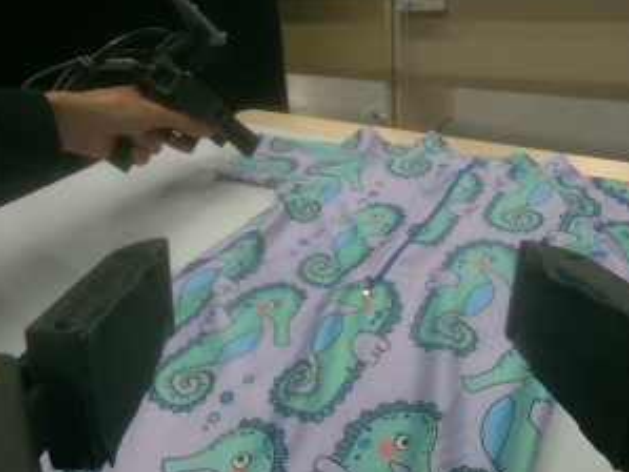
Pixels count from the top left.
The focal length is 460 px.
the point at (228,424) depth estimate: 24.4 cm
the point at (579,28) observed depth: 141.0 cm
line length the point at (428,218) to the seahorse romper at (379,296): 10.3 cm
